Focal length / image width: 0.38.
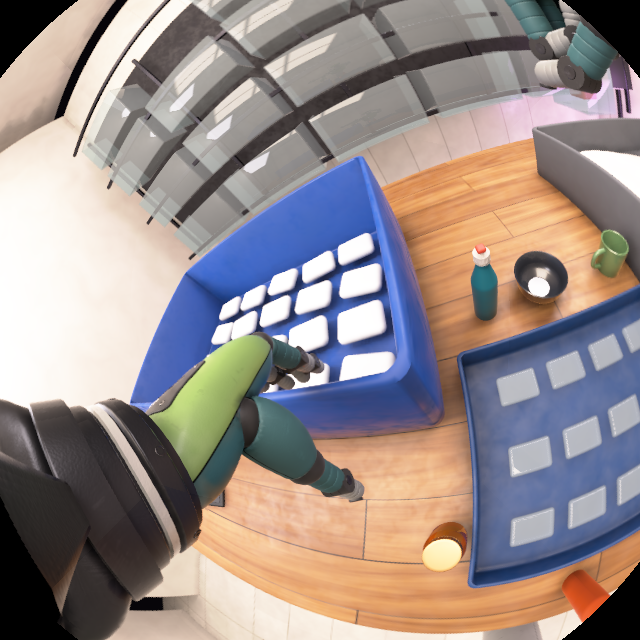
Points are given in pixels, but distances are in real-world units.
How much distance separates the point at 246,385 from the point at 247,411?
0.49 inches

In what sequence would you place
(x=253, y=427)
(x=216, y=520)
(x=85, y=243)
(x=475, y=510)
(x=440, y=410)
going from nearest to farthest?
(x=253, y=427) → (x=475, y=510) → (x=440, y=410) → (x=216, y=520) → (x=85, y=243)

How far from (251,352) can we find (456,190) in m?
0.864

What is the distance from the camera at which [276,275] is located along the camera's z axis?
33.59 inches

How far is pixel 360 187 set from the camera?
2.035ft

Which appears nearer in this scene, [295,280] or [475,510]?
[475,510]

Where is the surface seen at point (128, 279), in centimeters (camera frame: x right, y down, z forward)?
(-157.2, -33.2, 153.0)

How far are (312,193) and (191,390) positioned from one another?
2.280ft

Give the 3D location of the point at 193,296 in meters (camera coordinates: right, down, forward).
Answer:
(-0.551, -0.102, 0.951)

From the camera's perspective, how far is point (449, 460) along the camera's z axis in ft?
1.059

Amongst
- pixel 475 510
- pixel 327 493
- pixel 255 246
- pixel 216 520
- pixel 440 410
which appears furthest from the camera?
pixel 255 246

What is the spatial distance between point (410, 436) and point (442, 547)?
0.219 meters

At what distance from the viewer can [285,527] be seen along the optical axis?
15.61 inches

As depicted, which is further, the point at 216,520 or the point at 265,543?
the point at 216,520

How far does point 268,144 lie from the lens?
1.378 m

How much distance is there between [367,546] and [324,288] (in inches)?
24.32

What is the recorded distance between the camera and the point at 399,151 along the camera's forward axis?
1479 mm

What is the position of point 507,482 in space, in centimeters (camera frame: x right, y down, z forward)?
(29.5, 25.6, 23.6)

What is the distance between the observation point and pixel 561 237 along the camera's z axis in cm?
35.7

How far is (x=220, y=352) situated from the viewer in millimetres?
111

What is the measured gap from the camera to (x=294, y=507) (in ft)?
1.374

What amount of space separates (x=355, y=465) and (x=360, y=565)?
0.710 feet

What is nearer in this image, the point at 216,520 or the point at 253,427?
the point at 253,427
